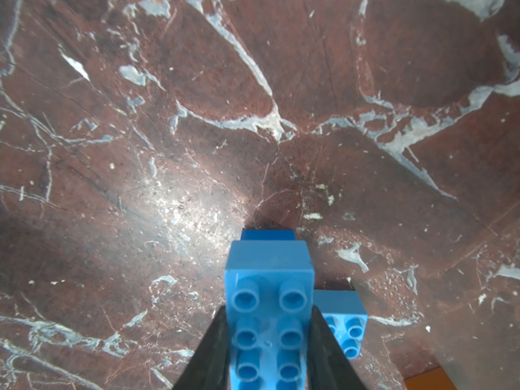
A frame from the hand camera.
(1) how far is the long blue brick located at (269, 297) away from the gripper tips
I need it in cm.
Solution: About 2.3 cm
